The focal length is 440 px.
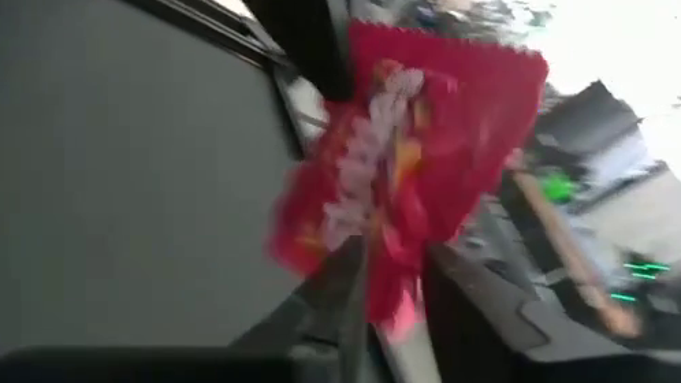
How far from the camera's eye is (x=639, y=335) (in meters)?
2.462

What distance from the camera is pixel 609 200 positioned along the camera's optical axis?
2923 mm

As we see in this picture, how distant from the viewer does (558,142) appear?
296.2cm

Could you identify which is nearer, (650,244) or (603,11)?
(650,244)

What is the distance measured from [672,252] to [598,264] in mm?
546

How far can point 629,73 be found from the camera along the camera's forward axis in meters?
3.044

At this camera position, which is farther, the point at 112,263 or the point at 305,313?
the point at 112,263

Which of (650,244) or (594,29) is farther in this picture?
(594,29)

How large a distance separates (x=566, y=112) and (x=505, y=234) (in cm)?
102.1

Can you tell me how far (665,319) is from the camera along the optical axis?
7.942ft

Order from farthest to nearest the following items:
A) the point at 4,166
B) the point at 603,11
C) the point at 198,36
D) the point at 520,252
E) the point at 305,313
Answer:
the point at 603,11
the point at 520,252
the point at 198,36
the point at 4,166
the point at 305,313

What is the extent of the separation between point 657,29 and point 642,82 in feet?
1.321

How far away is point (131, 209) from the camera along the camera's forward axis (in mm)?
370

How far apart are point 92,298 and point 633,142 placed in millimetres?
3360

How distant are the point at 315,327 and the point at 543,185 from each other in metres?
2.889

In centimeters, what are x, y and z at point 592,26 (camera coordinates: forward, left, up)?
(326.8, -192.8, 125.9)

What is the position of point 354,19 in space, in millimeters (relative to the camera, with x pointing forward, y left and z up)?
(134, -4, 53)

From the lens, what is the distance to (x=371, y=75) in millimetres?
121

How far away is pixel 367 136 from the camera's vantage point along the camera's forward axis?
11.7 centimetres

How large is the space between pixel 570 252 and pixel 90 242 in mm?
2562

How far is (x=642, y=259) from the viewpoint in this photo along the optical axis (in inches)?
105.54

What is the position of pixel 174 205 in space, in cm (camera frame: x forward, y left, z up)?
(40.6, 15.0, -1.3)

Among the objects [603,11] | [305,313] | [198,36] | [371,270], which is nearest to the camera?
[305,313]
